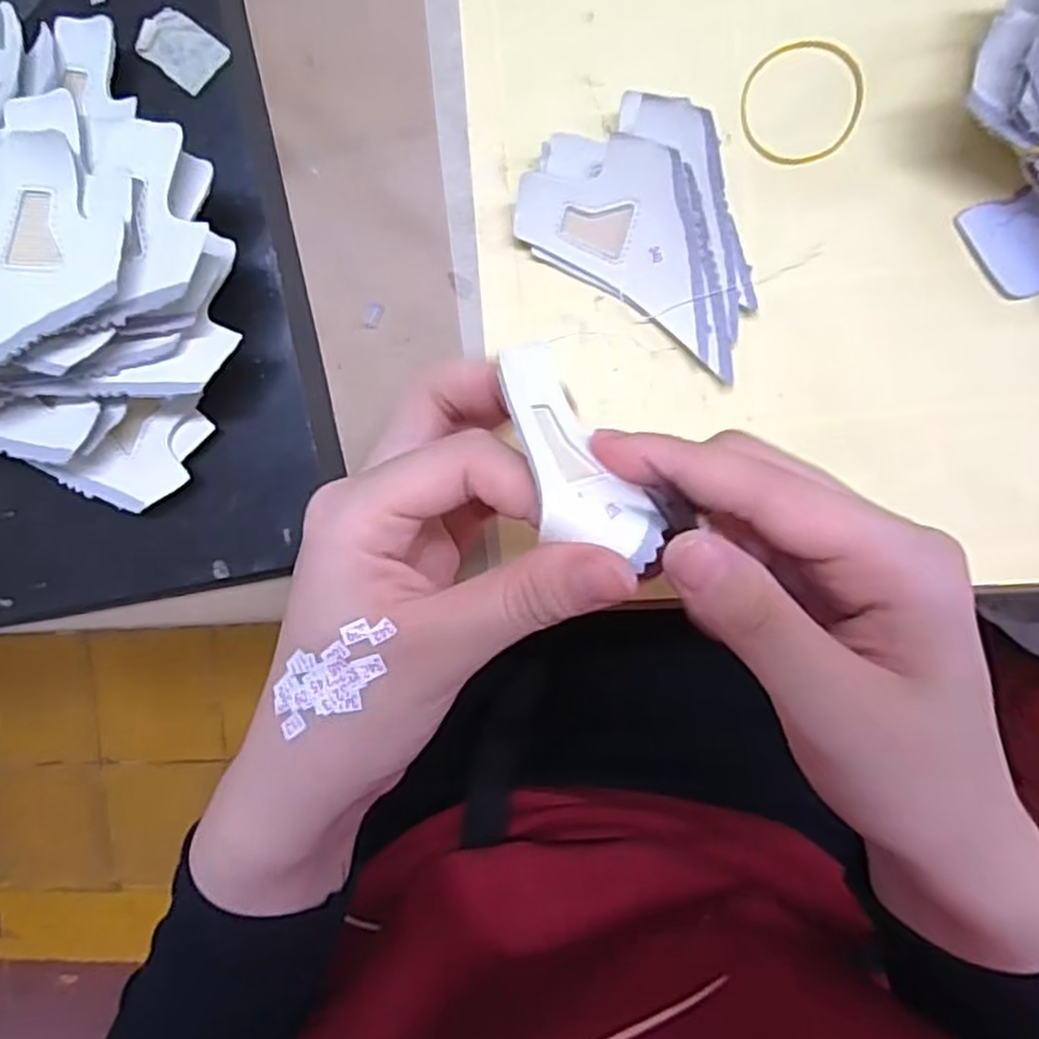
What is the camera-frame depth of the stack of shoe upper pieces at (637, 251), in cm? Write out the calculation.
Opposite edges: (538, 162), (755, 309)
Physical size across the line of sight ≈ 9.1 cm
Size in the image = √((755 - 538)² + (309 - 162)²) = 262 px
Focal length ≈ 760 px
Depth = focal length × physical size / size in the image = 760 × 9.1 / 262 = 26.4 cm
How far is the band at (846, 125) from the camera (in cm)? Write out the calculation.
Opposite edges: (802, 38), (802, 166)
Physical size across the line of sight ≈ 4.4 cm
Size in the image = 166 - 38 = 128 px
Depth = focal length × physical size / size in the image = 760 × 4.4 / 128 = 26.1 cm
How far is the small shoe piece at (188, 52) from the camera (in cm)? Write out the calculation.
Opposite edges: (144, 19), (215, 76)
Physical size across the line of sight ≈ 3.3 cm
Size in the image = √((215 - 144)² + (76 - 19)²) = 91 px
Depth = focal length × physical size / size in the image = 760 × 3.3 / 91 = 27.6 cm
